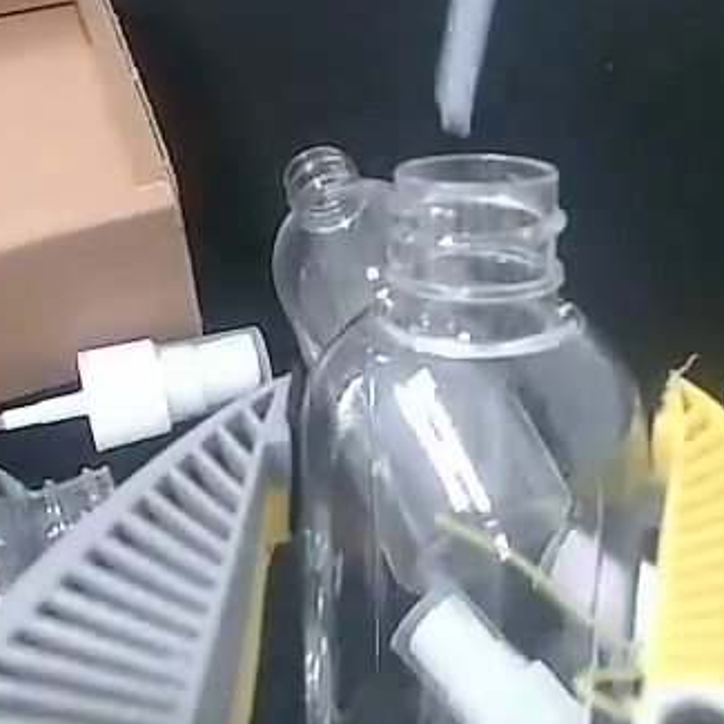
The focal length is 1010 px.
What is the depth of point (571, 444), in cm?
11.4
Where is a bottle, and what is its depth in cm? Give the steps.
Pixel: (477, 446)
Edges: (299, 485), (642, 485)
Apparent size = 642 - 299 = 343 px
Actual size ≈ 4.0 cm
Depth = focal length · actual size / apparent size = 1010 · 4.0 / 343 = 11.8 cm
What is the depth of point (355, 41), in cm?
35.6
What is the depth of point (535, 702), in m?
0.112
